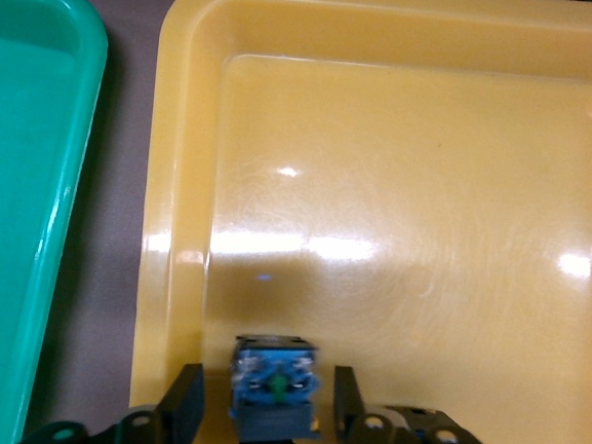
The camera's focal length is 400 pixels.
alignment offset from the gripper's centerline to the green tray at (x=35, y=46) (millimeters) = 121 left, 154 up
finger-to-yellow tray at (x=384, y=172) gap (millimeters) = 120
approach-axis distance from the gripper tips to the green tray at (x=35, y=46) (millimeters) = 55
